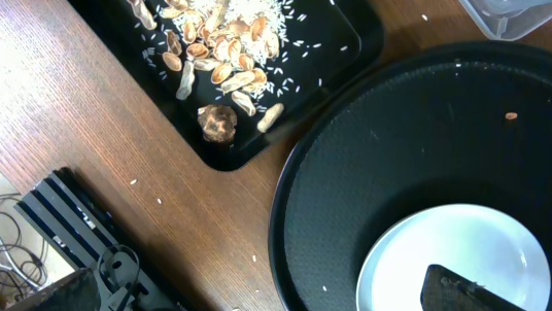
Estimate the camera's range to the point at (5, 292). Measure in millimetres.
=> It's roughly 1244 millimetres from the lens.
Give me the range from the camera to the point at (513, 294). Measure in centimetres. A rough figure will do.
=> Looks like 35 centimetres.
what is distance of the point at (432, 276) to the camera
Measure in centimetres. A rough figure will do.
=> Around 9 centimetres.
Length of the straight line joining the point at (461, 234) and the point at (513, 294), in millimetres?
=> approx 91 millimetres
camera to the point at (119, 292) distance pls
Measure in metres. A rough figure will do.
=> About 0.33 metres from the camera.
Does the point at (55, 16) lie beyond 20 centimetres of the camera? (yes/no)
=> yes
